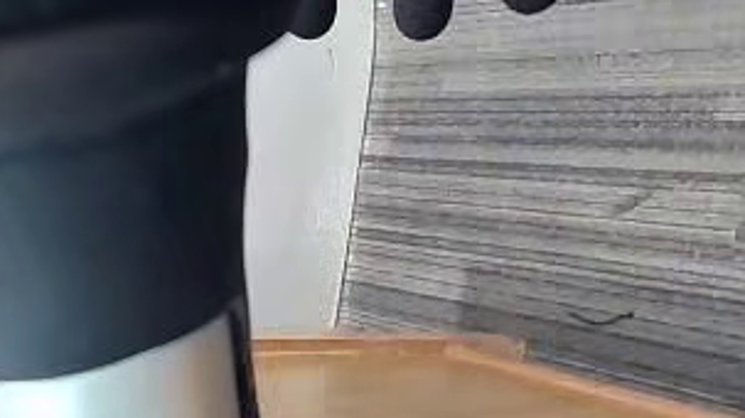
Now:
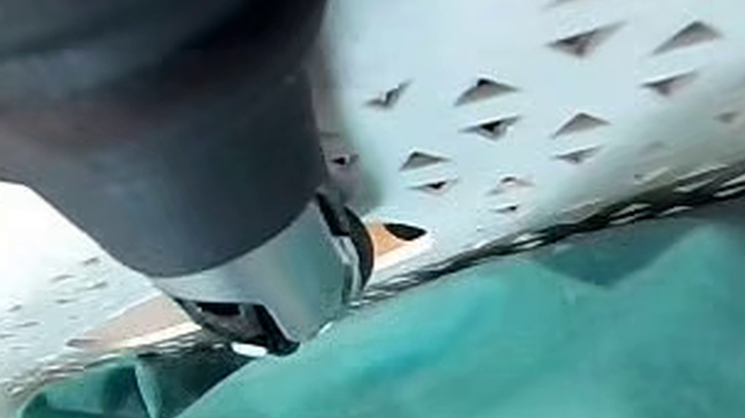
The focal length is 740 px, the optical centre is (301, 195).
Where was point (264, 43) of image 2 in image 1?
on the gripper
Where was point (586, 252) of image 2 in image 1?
out of view
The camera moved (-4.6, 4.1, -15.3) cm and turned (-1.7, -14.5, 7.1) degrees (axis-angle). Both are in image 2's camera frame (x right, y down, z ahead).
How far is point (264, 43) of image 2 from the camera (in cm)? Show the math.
Same point in image 1: it moves with the camera, so can't triangulate
Depth by eye ~ 6.0 cm
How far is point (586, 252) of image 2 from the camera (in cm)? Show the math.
Same point in image 1: out of view, so can't triangulate
Depth by eye ~ 12.1 cm
